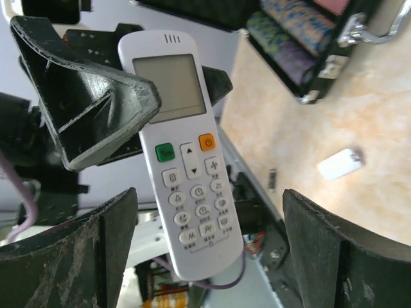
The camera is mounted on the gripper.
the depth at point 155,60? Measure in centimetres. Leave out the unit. 15.7
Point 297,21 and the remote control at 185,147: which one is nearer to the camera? remote control at 185,147
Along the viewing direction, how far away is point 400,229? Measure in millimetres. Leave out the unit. 271
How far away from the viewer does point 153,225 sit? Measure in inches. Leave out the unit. 18.5
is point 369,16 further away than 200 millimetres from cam Yes
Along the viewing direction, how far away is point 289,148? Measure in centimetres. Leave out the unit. 43.8
